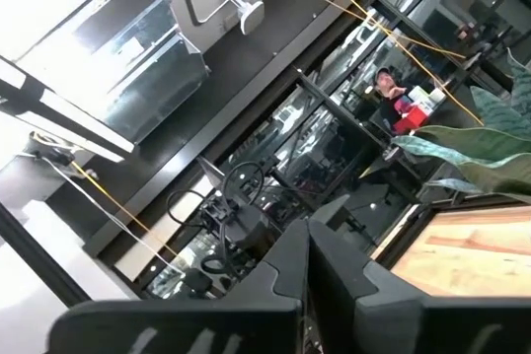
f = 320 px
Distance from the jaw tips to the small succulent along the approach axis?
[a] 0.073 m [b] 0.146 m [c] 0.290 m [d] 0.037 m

[b] 0.146 m

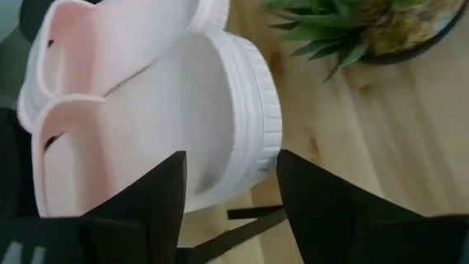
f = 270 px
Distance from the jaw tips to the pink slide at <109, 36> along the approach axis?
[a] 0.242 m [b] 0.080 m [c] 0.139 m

[c] 0.139 m

